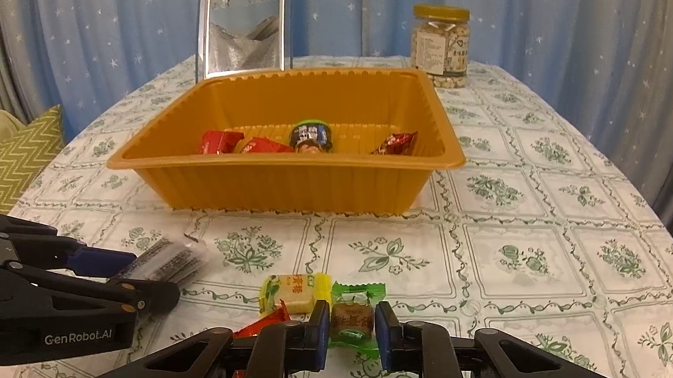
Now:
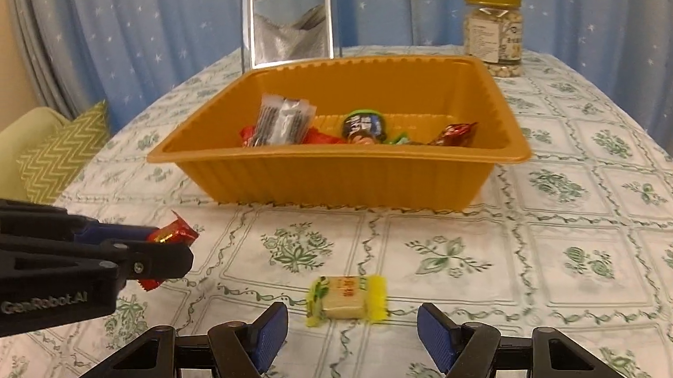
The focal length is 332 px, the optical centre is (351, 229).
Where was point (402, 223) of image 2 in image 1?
[346, 226]
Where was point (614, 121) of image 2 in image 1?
[554, 129]
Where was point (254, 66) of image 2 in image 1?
[207, 75]
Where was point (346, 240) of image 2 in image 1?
[294, 242]
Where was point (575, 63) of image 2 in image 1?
[520, 73]
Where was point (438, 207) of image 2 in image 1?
[379, 211]
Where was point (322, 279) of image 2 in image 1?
[273, 277]
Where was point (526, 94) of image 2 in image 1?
[469, 104]
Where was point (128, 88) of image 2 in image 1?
[83, 92]
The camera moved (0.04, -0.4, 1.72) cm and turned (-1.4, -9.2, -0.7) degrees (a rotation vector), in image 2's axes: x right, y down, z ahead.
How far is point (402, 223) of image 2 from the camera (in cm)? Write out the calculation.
In image 1: (346, 226)
Lens distortion: small
With the camera's turn undone = (346, 226) rotated by (1.4, 9.2, 0.7) degrees = (400, 218)
Shift in y = 218 − 223 = -5 px, too small to triangulate
Estimated depth ≈ 22.6 cm
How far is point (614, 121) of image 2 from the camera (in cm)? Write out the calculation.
In image 1: (554, 129)
Lens distortion: too large to triangulate
Estimated depth ≈ 30.6 cm
